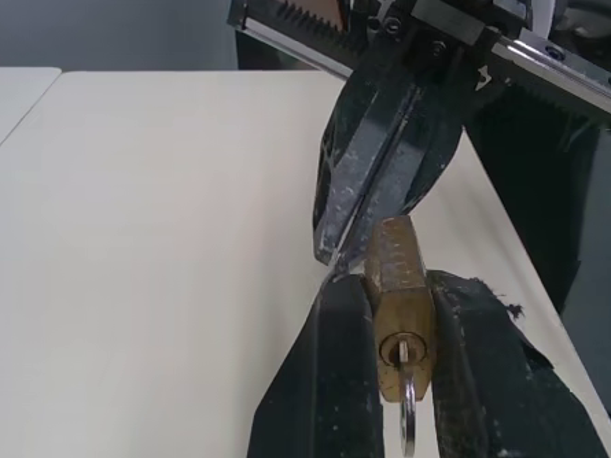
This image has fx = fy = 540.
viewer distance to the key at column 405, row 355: 8.8 centimetres.
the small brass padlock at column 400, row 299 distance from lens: 8.4 centimetres.
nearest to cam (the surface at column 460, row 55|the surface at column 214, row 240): The surface at column 460, row 55.
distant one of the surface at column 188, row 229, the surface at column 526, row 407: The surface at column 188, row 229.
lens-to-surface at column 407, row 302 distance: 8.4 centimetres.
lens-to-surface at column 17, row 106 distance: 54.1 centimetres.
